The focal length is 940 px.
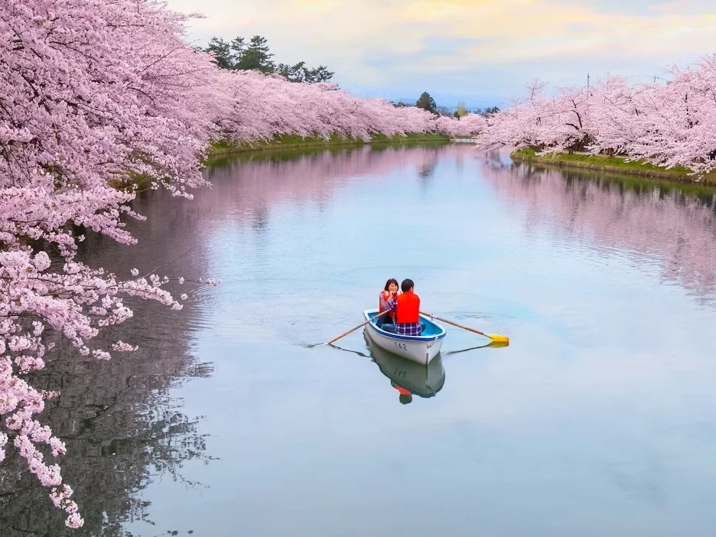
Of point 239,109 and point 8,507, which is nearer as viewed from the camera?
point 8,507

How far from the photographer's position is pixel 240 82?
75494mm

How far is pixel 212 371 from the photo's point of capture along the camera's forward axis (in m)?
15.5

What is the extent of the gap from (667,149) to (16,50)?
2160 inches

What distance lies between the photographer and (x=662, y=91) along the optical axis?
74.0 m

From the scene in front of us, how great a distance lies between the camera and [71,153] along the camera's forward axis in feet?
43.0

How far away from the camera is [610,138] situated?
240ft

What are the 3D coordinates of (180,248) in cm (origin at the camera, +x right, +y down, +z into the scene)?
(-508, -53, 2735)

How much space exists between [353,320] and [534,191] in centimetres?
3405

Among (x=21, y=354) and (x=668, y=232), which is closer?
(x=21, y=354)

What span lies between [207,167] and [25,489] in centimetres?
4898

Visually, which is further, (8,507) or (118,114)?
(118,114)

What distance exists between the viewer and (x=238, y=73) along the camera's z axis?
262 ft

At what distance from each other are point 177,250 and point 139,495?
1679 cm

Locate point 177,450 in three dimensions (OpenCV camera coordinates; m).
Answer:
(-2.32, 2.35, 12.12)

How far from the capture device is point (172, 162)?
69.0 ft

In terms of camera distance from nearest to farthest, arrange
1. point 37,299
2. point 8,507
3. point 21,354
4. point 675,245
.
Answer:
point 37,299 < point 8,507 < point 21,354 < point 675,245

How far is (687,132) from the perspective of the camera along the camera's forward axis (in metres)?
59.2

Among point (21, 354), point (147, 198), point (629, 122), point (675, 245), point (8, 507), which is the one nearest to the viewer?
point (8, 507)

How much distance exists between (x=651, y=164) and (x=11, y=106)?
58856 mm

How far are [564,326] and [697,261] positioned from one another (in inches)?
391

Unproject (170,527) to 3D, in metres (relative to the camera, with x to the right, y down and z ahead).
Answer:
(-2.00, 2.77, 9.99)

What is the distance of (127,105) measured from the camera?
1452cm
